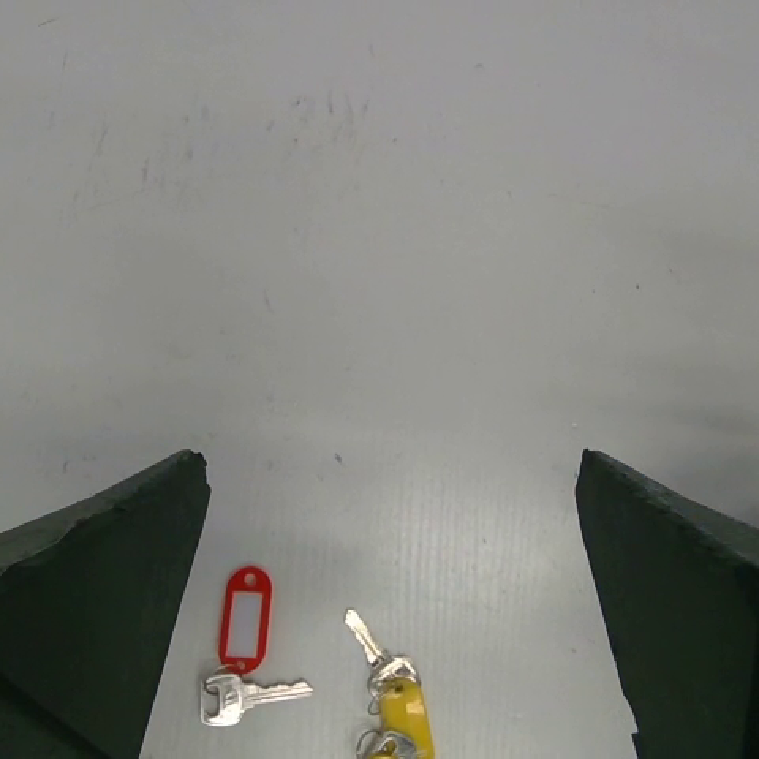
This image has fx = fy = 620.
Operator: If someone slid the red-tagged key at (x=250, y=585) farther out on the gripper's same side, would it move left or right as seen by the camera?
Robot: left
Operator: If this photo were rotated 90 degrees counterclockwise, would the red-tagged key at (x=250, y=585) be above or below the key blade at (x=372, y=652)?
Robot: below
